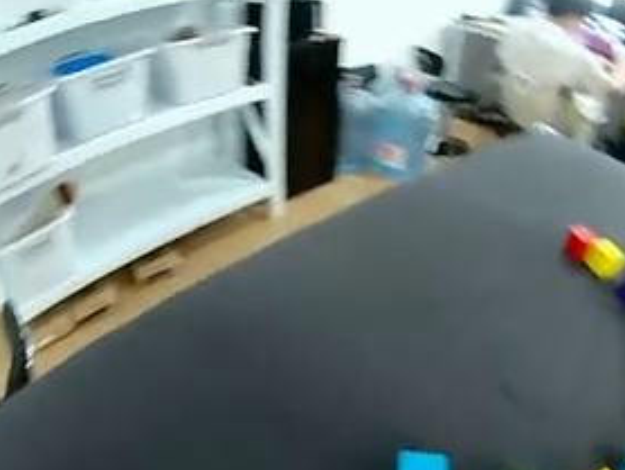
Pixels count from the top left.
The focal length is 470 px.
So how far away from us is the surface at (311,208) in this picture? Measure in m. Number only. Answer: 2.048
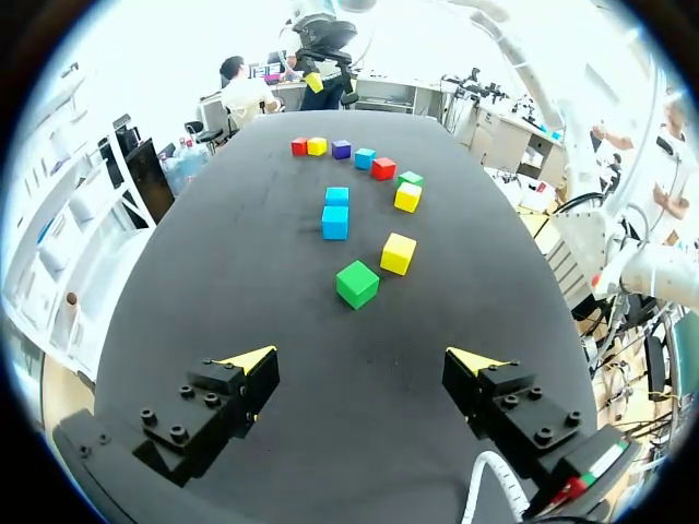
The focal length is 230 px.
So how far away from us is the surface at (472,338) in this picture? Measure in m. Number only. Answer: 0.214
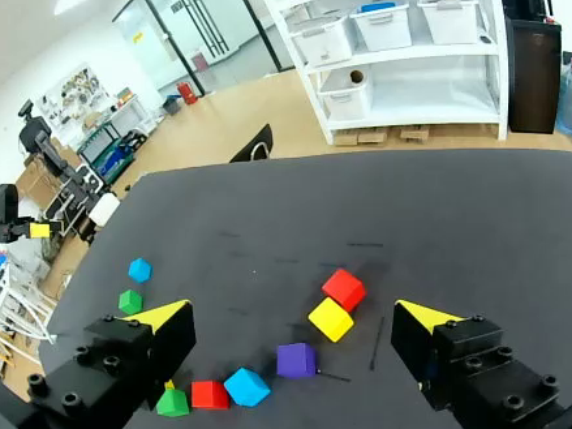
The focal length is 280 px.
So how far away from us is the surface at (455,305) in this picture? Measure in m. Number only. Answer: 0.227
